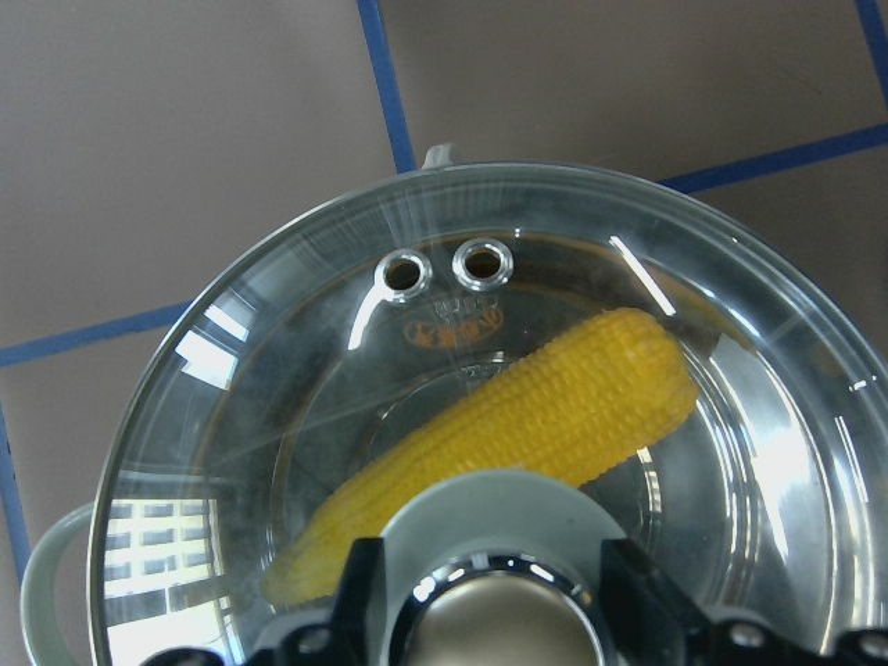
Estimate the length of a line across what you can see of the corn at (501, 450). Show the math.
True size ≈ 17.2 cm
Opposite edges: (263, 589), (678, 348)
Size in pixels = √((678 − 263)² + (589 − 348)²) = 480 px
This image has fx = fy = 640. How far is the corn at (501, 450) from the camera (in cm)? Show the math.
Distance = focal length × true size ÷ size in pixels = 640 × 17.2 ÷ 480 = 22.9 cm
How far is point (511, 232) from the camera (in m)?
0.210
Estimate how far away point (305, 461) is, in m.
0.251
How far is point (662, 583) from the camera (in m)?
0.125
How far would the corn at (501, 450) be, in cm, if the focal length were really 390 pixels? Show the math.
Distance = focal length × true size ÷ size in pixels = 390 × 17.2 ÷ 480 = 14.0 cm
